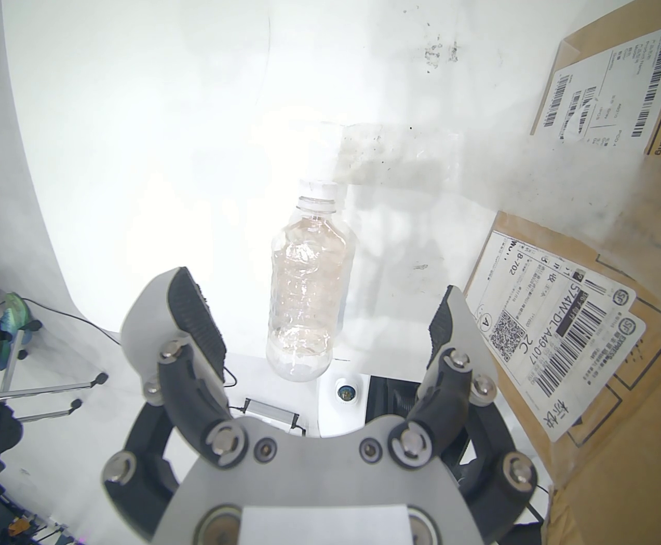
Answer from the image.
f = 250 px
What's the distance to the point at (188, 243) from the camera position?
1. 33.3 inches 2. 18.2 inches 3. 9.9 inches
3. 9.9 inches

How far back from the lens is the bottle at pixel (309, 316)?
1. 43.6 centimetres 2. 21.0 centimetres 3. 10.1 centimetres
2. 21.0 centimetres

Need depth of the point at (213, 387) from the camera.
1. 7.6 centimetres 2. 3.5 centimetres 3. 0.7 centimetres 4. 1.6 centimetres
1. 7.6 centimetres

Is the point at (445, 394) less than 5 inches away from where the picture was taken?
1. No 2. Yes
2. Yes

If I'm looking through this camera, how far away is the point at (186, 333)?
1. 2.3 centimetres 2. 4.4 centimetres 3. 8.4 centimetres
3. 8.4 centimetres

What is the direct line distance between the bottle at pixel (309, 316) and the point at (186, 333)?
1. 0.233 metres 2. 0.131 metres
2. 0.131 metres

